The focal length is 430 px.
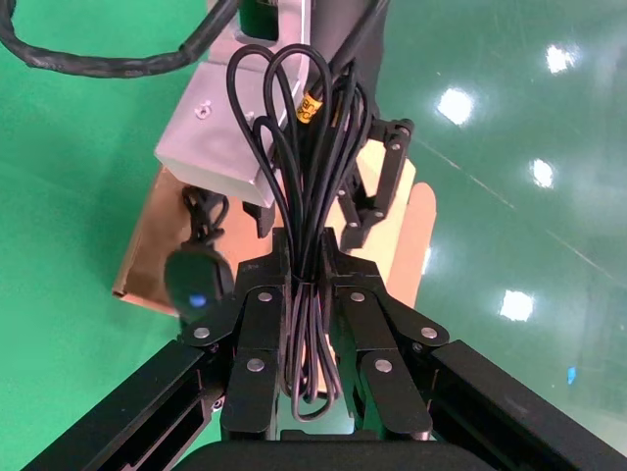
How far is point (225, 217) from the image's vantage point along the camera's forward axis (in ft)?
1.465

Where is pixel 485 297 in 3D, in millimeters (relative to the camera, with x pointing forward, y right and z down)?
(743, 288, 105)

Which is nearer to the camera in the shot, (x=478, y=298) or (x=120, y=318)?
(x=120, y=318)

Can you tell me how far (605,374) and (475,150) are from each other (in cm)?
64.8

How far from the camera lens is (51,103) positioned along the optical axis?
36.6 centimetres

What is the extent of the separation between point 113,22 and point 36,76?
9.2 centimetres

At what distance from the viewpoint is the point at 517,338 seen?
79.8cm

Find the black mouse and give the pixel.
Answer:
(197, 280)

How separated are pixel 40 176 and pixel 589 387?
109.2 centimetres

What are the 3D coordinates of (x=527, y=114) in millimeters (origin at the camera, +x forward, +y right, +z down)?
(835, 399, -227)

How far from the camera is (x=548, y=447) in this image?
76mm

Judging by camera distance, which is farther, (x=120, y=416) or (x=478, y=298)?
(x=478, y=298)

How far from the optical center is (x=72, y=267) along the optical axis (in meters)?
0.373

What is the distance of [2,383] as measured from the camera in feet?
1.114

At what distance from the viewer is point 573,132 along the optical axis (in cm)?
93.5

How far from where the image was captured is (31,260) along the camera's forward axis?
1.163ft

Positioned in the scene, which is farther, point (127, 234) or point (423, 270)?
point (423, 270)

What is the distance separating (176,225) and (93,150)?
0.105 meters
